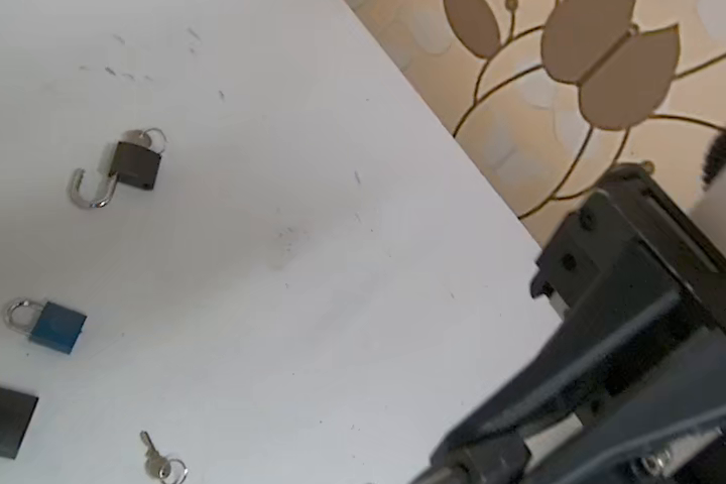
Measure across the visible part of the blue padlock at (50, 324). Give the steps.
Actual span: about 4.6 cm
Endpoints: (5, 308), (79, 335)
Span in pixels = sqrt((79 - 5)^2 + (335 - 308)^2) = 79 px
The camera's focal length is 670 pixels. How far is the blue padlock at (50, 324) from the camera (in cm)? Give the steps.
Distance from the camera = focal length * actual span / span in pixels = 670 * 4.6 / 79 = 39.0 cm
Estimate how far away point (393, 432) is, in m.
0.521
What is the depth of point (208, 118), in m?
0.579
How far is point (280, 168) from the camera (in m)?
0.596
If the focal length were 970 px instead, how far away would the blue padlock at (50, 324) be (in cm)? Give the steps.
Distance from the camera = focal length * actual span / span in pixels = 970 * 4.6 / 79 = 56.5 cm
